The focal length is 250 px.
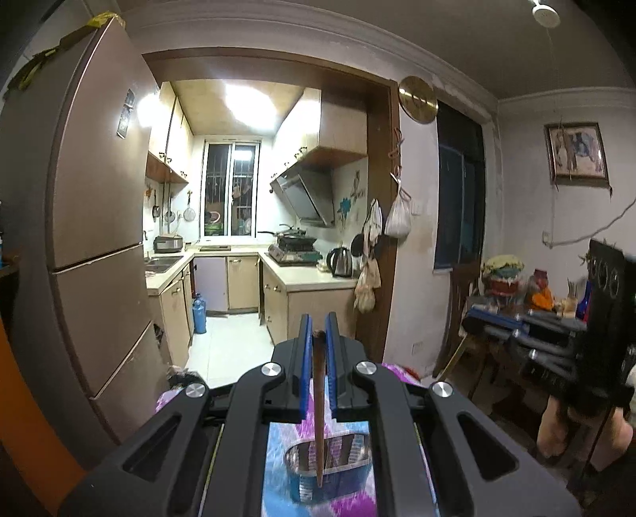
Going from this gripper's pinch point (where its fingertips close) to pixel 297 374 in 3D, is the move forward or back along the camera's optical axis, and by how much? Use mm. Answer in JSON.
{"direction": "back", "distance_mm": 51}

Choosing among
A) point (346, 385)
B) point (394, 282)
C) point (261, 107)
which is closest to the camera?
point (346, 385)

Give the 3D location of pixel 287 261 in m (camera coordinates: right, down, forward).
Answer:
(-0.257, -0.013, 2.044)

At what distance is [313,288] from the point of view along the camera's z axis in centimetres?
153.8

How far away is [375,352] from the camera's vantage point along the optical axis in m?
1.55

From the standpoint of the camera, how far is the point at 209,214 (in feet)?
9.95

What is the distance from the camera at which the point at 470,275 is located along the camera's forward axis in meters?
1.68

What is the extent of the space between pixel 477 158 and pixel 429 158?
823mm

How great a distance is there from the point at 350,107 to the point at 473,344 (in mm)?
1865

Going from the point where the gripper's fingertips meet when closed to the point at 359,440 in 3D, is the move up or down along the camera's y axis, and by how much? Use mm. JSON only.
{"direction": "down", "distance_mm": 259}

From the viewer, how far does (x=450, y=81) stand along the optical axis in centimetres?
133.9

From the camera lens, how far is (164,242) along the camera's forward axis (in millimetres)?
2407

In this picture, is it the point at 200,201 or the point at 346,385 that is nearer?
the point at 346,385

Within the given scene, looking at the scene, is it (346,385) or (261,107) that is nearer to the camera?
(346,385)

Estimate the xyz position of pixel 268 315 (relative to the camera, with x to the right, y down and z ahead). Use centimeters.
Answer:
(-48.8, 50.3, 229.6)

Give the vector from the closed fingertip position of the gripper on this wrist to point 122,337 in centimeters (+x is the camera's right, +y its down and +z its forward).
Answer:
(-65.5, 21.4, 46.2)

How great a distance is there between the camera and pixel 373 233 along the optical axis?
1.40 m

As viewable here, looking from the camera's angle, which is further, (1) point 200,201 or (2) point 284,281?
(1) point 200,201

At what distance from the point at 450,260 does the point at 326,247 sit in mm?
1107

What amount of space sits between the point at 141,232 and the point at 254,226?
248.8cm

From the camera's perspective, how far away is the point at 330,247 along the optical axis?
7.172ft

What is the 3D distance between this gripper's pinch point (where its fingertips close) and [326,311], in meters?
1.50

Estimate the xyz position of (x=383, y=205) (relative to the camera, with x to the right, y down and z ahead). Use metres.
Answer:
(0.384, -0.342, 1.383)

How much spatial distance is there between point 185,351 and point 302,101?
2.28 m

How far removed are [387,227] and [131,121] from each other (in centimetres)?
129.0

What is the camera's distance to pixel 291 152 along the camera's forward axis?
197.5 cm

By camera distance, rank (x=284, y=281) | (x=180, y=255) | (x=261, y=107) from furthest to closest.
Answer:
(x=180, y=255)
(x=261, y=107)
(x=284, y=281)
